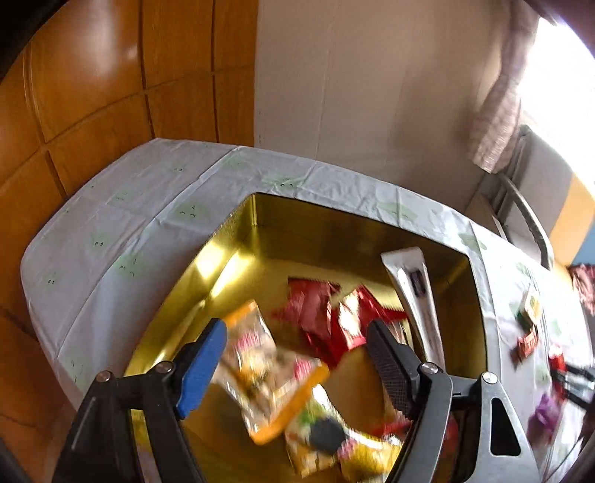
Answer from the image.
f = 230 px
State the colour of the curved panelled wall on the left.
The panelled wall is a warm orange-brown.
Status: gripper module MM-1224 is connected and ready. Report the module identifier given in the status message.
MM-1224
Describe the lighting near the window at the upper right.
The window is very bright and overexposed.
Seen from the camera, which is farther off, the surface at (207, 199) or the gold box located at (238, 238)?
surface at (207, 199)
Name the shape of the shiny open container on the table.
Rectangular
